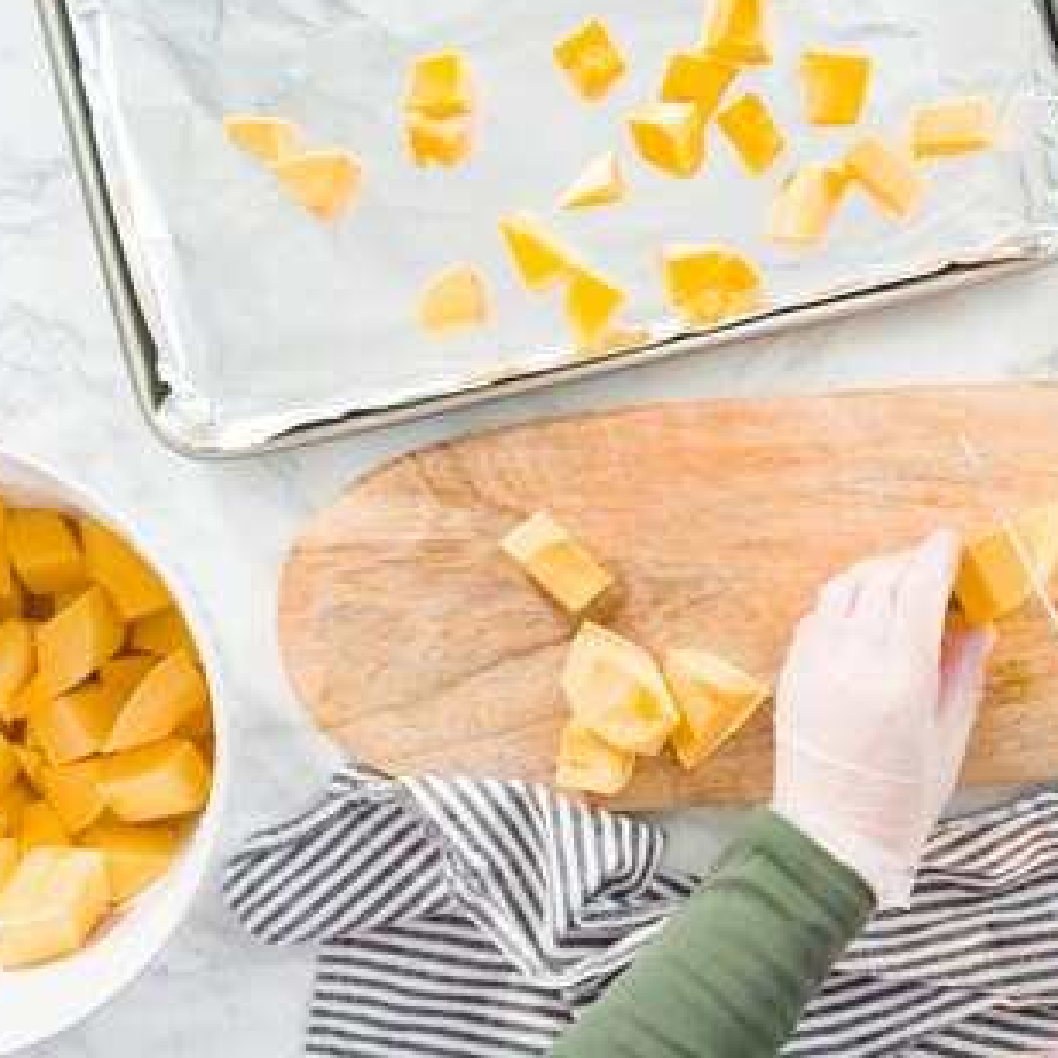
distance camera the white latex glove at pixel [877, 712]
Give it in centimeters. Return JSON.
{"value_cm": 113.7}

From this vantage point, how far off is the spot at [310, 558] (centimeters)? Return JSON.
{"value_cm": 119.6}

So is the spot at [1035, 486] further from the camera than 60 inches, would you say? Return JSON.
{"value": false}

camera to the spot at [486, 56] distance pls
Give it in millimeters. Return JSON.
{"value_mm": 1185}

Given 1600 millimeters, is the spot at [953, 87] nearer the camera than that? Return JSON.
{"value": true}

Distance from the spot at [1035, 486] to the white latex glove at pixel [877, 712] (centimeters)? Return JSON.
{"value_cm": 13.4}

